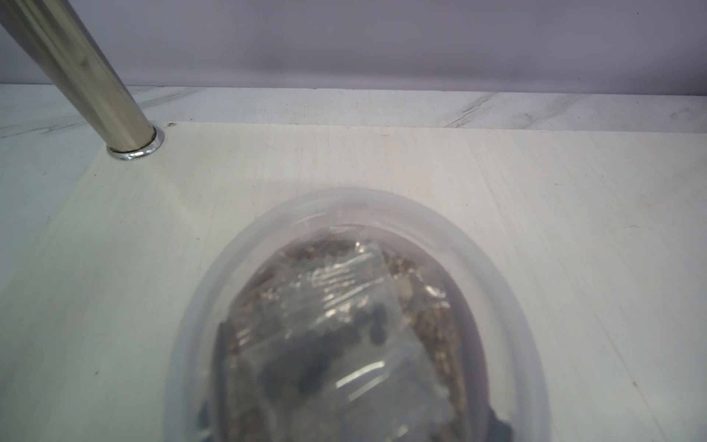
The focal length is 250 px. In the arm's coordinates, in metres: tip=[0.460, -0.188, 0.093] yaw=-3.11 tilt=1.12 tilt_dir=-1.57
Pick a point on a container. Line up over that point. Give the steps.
Container: at (428, 410)
Where the gripper would land: (346, 362)
Error right in the picture ≈ 0.015 m
Error up in the picture ≈ -0.016 m
Picture right, in the arm's axes = (cos(yaw), sin(yaw)) = (cos(-3.11), sin(-3.11)) = (-1.000, -0.032)
Picture up, in the arm's axes = (-sin(yaw), cos(yaw)) = (0.032, -1.000)
Move = error right × picture right + error up × picture up = 0.015 × (-1.000, -0.032) + (-0.016) × (0.032, -1.000) = (-0.016, 0.016) m
Target = tip + move = (0.460, -0.188) + (-0.016, 0.016) = (0.444, -0.172) m
Length of the move = √((-0.016)² + 0.016²) = 0.023 m
Lined up to begin with (within 0.02 m)? 0.023 ≥ 0.02, so no
